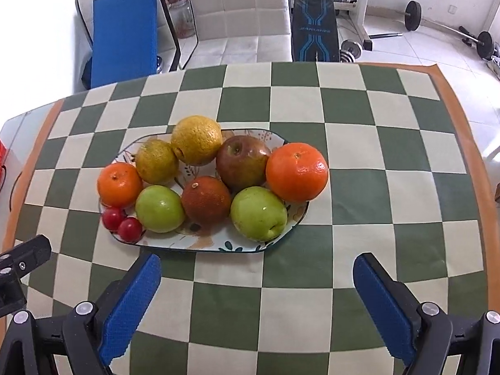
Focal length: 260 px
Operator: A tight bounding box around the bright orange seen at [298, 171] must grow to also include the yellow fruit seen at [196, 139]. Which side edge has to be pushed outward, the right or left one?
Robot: left
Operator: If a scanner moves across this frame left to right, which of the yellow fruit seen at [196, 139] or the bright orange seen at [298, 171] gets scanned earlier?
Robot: the yellow fruit
